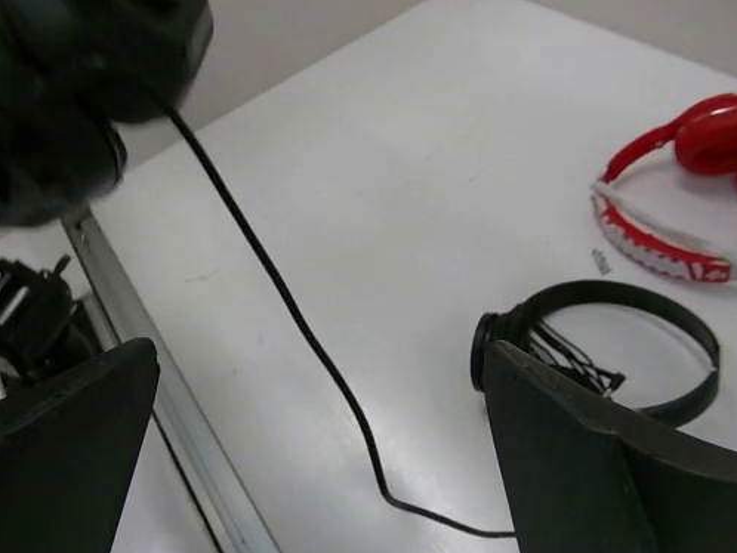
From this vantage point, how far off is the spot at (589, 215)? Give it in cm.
Its depth is about 59.5 cm.

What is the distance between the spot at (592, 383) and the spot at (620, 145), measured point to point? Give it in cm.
roughly 33.6 cm

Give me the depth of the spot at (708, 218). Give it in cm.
I'd estimate 56.7 cm.

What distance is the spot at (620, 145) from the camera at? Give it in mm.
The camera is 647 mm from the spot at (620, 145).

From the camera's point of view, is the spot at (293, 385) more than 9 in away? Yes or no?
yes

